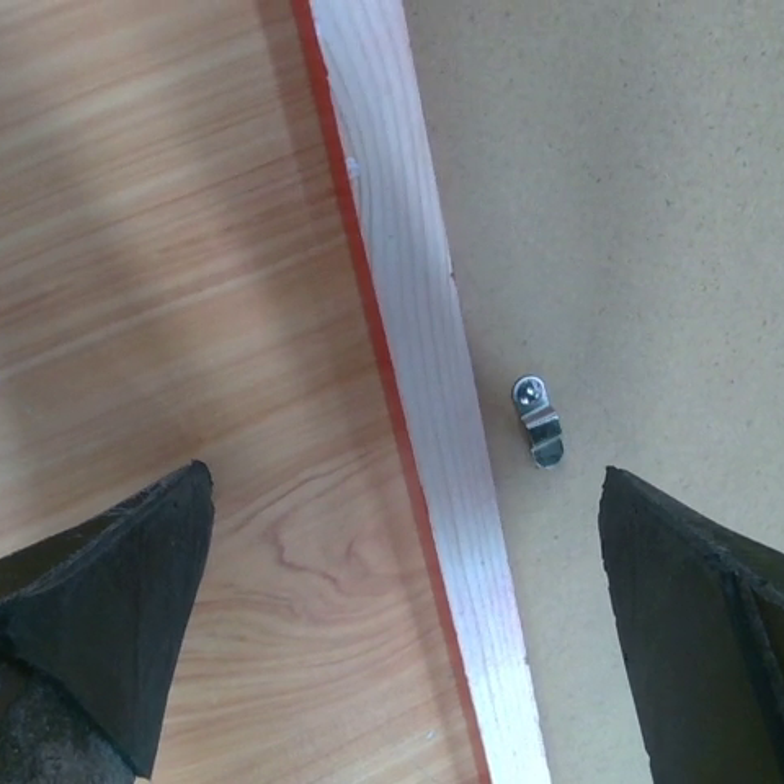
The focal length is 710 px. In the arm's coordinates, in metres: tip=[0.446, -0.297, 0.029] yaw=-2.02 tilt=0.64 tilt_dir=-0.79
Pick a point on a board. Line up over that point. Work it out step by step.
Board: at (38, 302)
Going straight down, the gripper lands at: (401, 479)
Error right in the image ≈ -0.069 m
Error up in the image ≈ 0.038 m
Image right, in the arm's axes = (cos(yaw), sin(yaw)) = (cos(-2.02), sin(-2.02)) = (-0.434, -0.901)
Image up, in the arm's axes = (-sin(yaw), cos(yaw)) = (0.901, -0.434)
Move = error right × image right + error up × image up = -0.069 × (-0.434, -0.901) + 0.038 × (0.901, -0.434) = (0.064, 0.046) m
Target = tip + move = (0.446, -0.297) + (0.064, 0.046) = (0.510, -0.251) m
Length of the move = √(0.064² + 0.046²) = 0.079 m
Lined up to begin with (within 0.02 m)? 0.079 ≥ 0.02, so no
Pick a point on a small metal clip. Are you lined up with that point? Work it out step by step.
Small metal clip: at (538, 415)
Going straight down, the gripper lands at: (401, 479)
Error right in the image ≈ 0.031 m
Error up in the image ≈ 0.012 m
Image right, in the arm's axes = (cos(yaw), sin(yaw)) = (cos(-2.02), sin(-2.02)) = (-0.434, -0.901)
Image up, in the arm's axes = (-sin(yaw), cos(yaw)) = (0.901, -0.434)
Move = error right × image right + error up × image up = 0.031 × (-0.434, -0.901) + 0.012 × (0.901, -0.434) = (-0.003, -0.033) m
Target = tip + move = (0.446, -0.297) + (-0.003, -0.033) = (0.443, -0.330) m
Length of the move = √((-0.003)² + (-0.033)²) = 0.033 m
Lined up (within 0.02 m)? 0.033 ≥ 0.02, so no
